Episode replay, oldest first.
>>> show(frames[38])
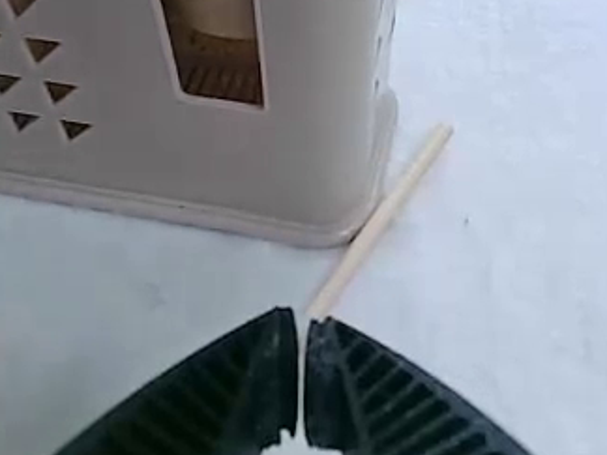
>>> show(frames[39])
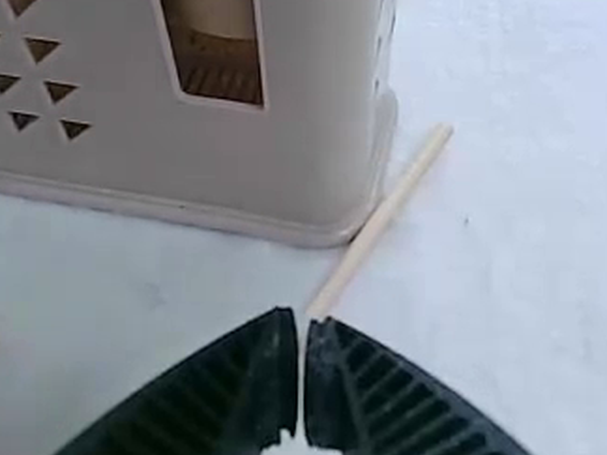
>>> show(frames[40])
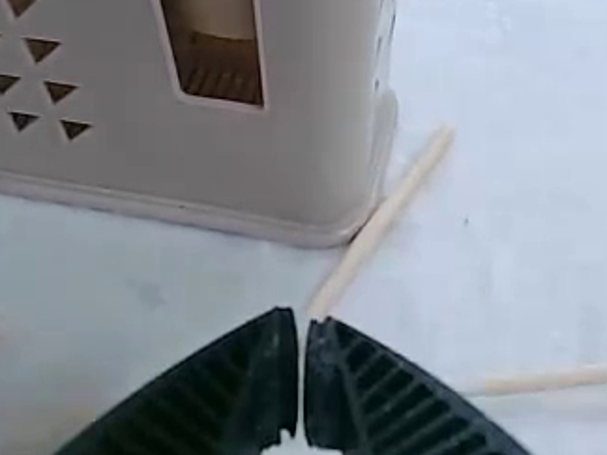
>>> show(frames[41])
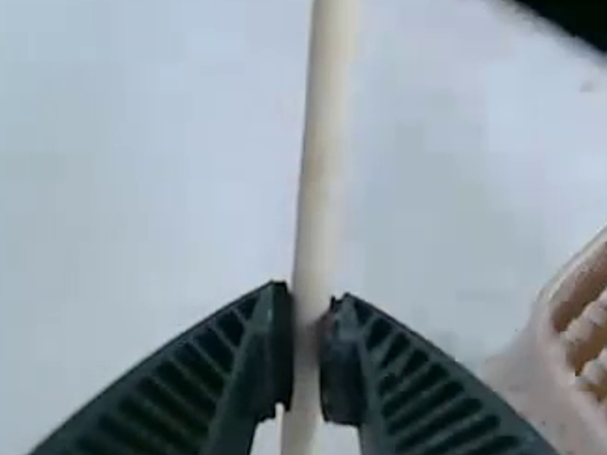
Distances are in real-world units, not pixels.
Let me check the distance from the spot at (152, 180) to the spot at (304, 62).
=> approx 10.1 centimetres
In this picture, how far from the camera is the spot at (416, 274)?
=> I'd say 38.9 centimetres.
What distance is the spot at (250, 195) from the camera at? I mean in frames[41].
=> Close to 40.3 centimetres.
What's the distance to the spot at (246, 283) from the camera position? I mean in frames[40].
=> Estimated at 24.6 centimetres.
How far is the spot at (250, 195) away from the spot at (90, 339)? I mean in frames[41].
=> ~9.7 centimetres
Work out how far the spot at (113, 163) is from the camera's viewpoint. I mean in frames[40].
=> 24.4 centimetres.
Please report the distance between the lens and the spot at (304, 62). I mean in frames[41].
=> Estimated at 43.8 centimetres.
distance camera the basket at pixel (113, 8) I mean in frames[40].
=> The depth is 18.8 centimetres.
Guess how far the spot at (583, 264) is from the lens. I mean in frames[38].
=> Maybe 24.5 centimetres.
